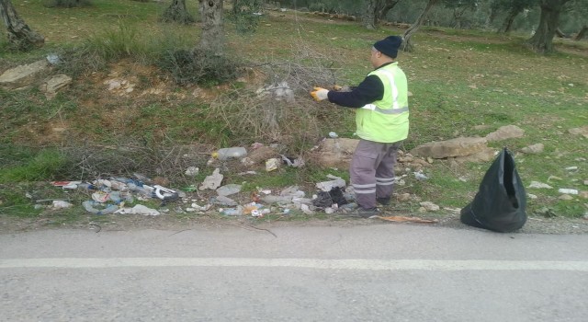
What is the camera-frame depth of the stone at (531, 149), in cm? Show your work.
Edges: (520, 151), (544, 147)
True span across the line of sight ≈ 32.8 cm
Span in the image = √((544 - 520)² + (151 - 147)²) = 24 px
Focal length ≈ 510 px
Distance = focal length × true span / span in the image = 510 × 32.8 / 24 = 697.0 cm
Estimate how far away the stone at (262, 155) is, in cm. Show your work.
Edges: (244, 160), (276, 148)
True span across the line of sight ≈ 43.4 cm
Span in the image = √((276 - 244)² + (160 - 148)²) = 34 px
Distance = focal length × true span / span in the image = 510 × 43.4 / 34 = 651.0 cm
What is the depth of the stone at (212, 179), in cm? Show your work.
Edges: (199, 189), (220, 171)
True span across the line of sight ≈ 32.4 cm
Span in the image = √((220 - 199)² + (189 - 171)²) = 28 px
Distance = focal length × true span / span in the image = 510 × 32.4 / 28 = 590.1 cm
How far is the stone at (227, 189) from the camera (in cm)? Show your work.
Edges: (216, 193), (241, 185)
True span across the line of sight ≈ 29.1 cm
Span in the image = √((241 - 216)² + (193 - 185)²) = 26 px
Distance = focal length × true span / span in the image = 510 × 29.1 / 26 = 570.8 cm
